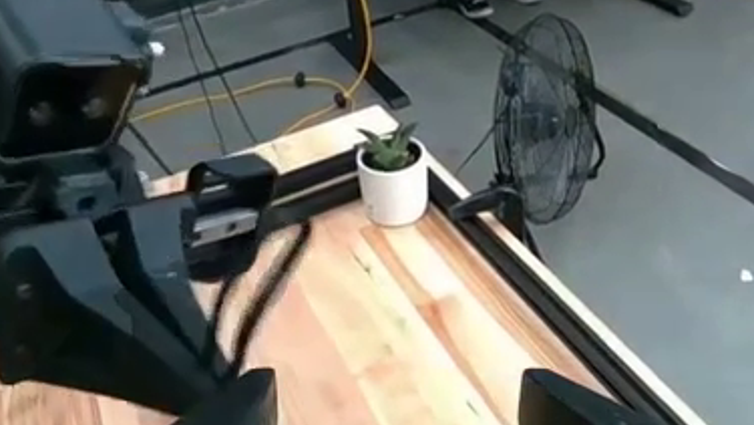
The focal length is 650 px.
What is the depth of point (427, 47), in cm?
288.0
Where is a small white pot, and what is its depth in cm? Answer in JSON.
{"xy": [397, 190], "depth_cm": 70.4}
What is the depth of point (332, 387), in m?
0.588
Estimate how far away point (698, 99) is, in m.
2.338
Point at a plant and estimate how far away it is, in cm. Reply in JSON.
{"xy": [387, 150], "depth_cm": 70.4}
